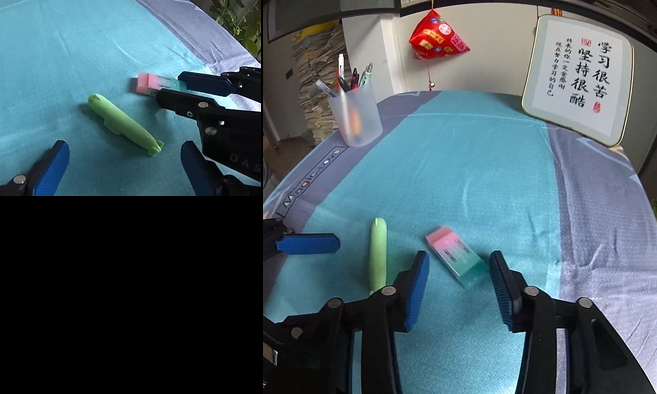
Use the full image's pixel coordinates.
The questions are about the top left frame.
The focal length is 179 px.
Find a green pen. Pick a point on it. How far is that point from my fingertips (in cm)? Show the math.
Where the fingertips would meet: at (127, 143), depth ≈ 13.1 cm
Green pen: at (124, 126), depth ≈ 12.8 cm
Forward = object depth − fingertip depth = 12.8 − 13.1 = -0.3 cm
Right of the fingertips ≈ -0.2 cm
Down from the fingertips ≈ -1.3 cm
Total distance = √(forward² + right² + down²) = √((-0.3)² + (-0.2)² + (-1.3)²) = 1.3 cm
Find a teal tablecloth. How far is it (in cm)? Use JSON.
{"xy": [69, 37], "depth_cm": 19.4}
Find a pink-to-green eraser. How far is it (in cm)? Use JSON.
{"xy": [156, 85], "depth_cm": 15.9}
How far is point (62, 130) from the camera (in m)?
0.127
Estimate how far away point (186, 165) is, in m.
0.102
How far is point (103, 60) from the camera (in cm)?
18.0
